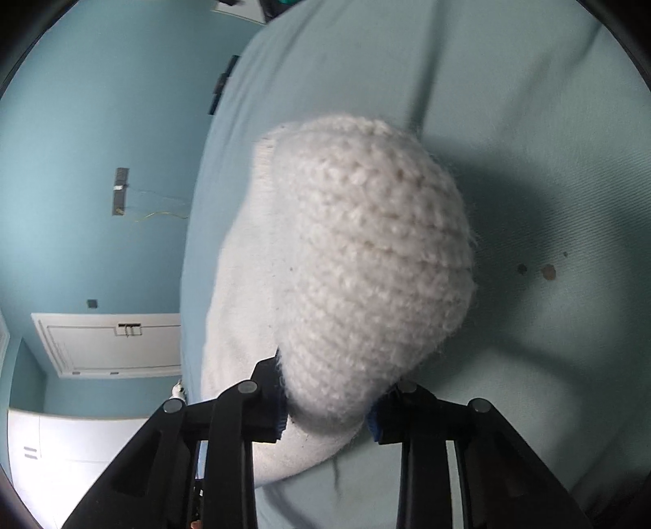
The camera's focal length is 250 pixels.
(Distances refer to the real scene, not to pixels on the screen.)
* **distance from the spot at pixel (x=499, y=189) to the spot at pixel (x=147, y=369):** 2.65 m
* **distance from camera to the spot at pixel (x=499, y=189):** 0.10 m
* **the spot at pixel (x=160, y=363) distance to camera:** 1.88 m
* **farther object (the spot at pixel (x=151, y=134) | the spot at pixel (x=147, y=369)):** the spot at pixel (x=147, y=369)
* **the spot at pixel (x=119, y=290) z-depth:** 1.36 m
